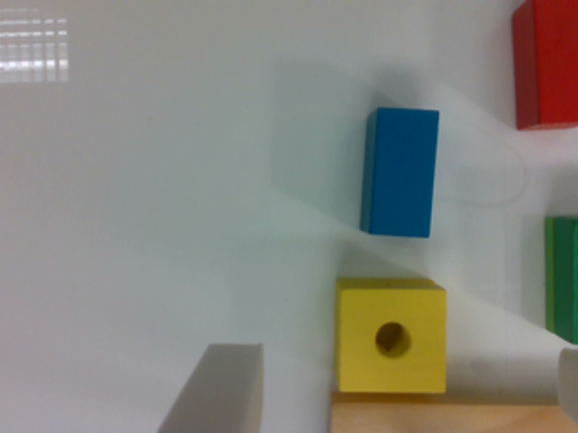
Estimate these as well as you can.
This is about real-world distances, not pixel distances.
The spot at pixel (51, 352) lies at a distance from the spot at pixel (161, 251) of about 7.9 centimeters.
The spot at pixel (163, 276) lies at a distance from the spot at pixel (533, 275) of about 19.4 centimeters.
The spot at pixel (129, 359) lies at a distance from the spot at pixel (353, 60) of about 19.5 centimeters.
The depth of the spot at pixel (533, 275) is 29.2 centimeters.
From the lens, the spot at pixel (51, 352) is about 29.4 centimeters away.
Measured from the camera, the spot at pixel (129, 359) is 29.4 centimeters away.
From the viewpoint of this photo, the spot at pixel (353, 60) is 28.4 centimeters away.
